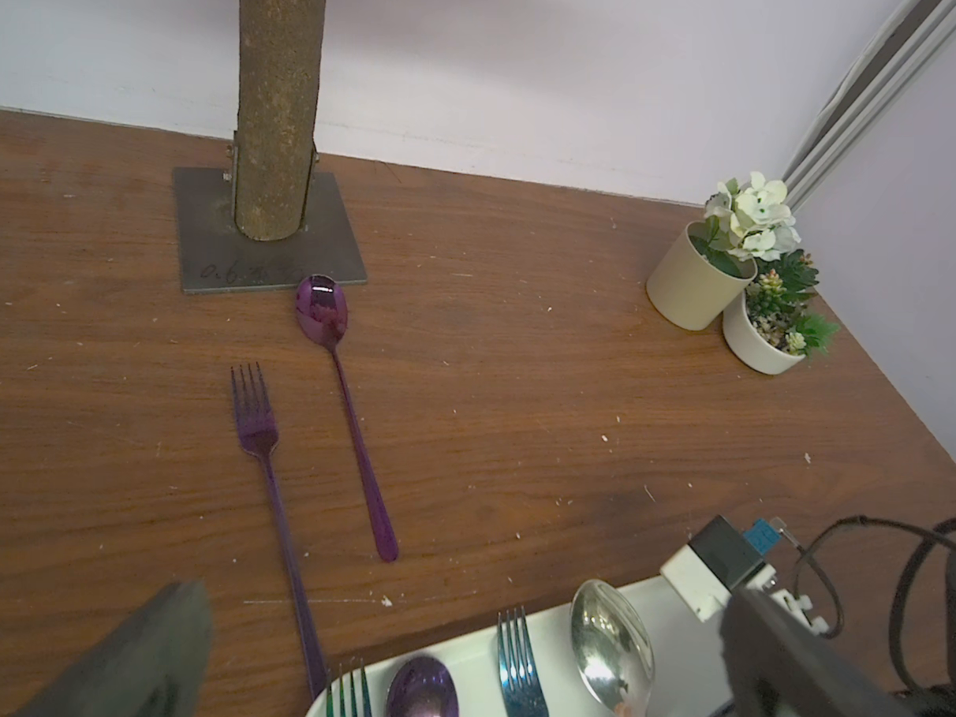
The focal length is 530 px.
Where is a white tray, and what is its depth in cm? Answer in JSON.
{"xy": [692, 690], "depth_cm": 35.4}
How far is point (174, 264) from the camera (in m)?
0.437
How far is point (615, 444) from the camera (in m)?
0.472
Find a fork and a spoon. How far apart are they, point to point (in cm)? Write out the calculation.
Fork: at (251, 397), depth ≈ 38.2 cm
Spoon: at (609, 637), depth ≈ 32.3 cm
Offset in the image plane ≈ 27.1 cm
Depth offset = 38.2 - 32.3 = 5.9 cm
Total distance = √(offset in the image plane² + depth offset²) = √(27.1² + 5.9²) = 27.7 cm
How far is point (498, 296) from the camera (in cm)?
54.9
